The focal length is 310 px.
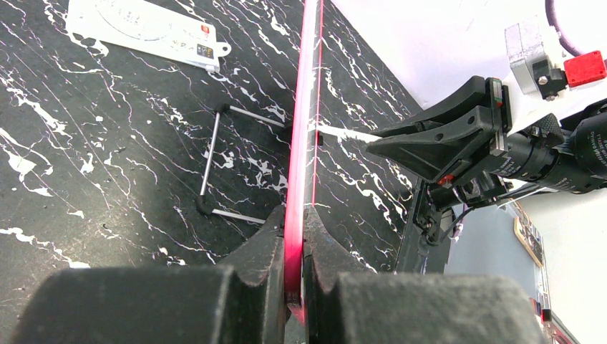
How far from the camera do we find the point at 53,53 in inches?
12.41

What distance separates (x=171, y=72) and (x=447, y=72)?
0.642m

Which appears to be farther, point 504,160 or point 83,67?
point 83,67

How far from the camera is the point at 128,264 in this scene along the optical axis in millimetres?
289

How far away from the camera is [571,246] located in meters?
1.038

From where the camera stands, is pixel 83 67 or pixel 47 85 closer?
pixel 47 85

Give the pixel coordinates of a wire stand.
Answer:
(210, 160)

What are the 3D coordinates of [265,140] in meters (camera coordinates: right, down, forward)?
(-0.046, -0.050, 0.445)

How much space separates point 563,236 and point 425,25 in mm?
924

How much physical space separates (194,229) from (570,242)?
4.182 feet

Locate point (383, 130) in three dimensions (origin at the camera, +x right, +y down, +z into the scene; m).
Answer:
(0.092, -0.048, 0.332)

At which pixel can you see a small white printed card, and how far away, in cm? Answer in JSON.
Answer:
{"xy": [143, 32], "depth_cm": 38.5}

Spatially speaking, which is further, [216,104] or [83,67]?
[216,104]

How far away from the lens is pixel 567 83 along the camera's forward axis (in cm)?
20.3

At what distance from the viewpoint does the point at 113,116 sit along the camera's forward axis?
32.9 centimetres

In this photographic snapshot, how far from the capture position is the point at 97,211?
28.9 centimetres

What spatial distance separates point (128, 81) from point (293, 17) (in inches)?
14.38

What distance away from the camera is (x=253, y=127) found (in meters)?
0.439

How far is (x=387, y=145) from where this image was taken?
322 mm
